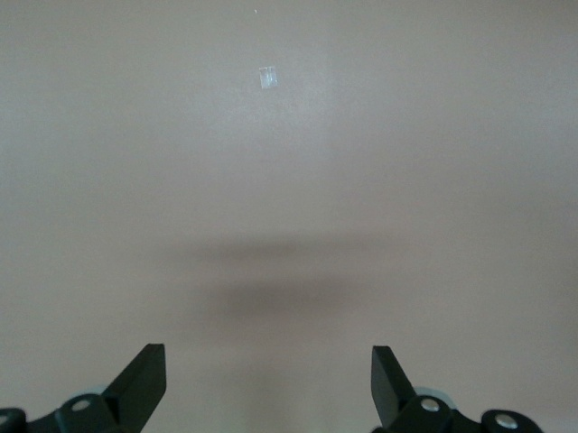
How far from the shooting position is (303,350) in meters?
0.58

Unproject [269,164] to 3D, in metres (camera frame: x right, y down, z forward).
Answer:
(-0.034, -0.085, 0.531)

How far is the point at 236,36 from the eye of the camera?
0.50 m

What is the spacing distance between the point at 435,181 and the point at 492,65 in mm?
187

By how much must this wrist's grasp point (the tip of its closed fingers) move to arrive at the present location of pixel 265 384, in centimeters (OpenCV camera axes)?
(-3.5, 21.8, 43.0)

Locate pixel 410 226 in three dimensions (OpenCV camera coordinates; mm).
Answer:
(187, 10, 551)

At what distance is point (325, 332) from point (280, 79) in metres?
0.40

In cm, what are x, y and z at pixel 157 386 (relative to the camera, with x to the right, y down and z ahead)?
(-5.6, 6.9, 14.4)

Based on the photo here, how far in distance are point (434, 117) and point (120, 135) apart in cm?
47.2

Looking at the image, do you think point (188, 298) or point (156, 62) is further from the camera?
point (188, 298)

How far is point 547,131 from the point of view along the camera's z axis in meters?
0.53

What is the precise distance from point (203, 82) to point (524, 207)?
1.738ft

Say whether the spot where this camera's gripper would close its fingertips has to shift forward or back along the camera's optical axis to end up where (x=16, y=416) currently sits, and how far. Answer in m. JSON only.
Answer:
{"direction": "back", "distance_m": 0.066}

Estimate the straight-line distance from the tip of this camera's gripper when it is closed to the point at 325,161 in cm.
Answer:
40.2

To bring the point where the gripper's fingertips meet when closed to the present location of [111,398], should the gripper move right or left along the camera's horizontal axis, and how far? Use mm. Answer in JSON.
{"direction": "left", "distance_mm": 49}

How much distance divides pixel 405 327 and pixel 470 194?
0.24 meters

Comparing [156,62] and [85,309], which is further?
[85,309]

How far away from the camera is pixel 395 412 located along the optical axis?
0.379 ft

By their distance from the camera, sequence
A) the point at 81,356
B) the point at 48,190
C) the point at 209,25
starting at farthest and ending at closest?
the point at 81,356 → the point at 48,190 → the point at 209,25

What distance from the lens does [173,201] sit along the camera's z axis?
53.9 cm

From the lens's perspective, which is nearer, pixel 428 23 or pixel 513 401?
pixel 428 23

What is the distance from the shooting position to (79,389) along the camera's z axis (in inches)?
23.15

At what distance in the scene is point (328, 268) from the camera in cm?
56.0

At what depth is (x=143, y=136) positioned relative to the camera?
521 millimetres

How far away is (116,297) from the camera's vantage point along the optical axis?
56.3cm

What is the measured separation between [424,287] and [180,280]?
15.53 inches

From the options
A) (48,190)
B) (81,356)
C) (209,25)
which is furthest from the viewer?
(81,356)
